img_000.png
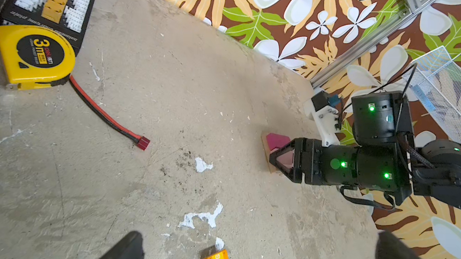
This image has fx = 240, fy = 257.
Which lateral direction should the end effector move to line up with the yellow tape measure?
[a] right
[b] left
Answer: b
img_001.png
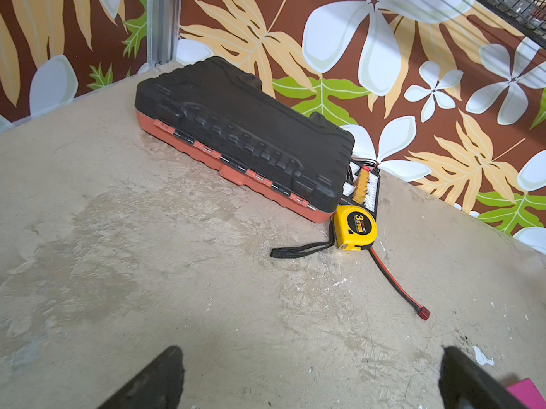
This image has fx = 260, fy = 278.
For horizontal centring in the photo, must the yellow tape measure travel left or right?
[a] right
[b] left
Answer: b
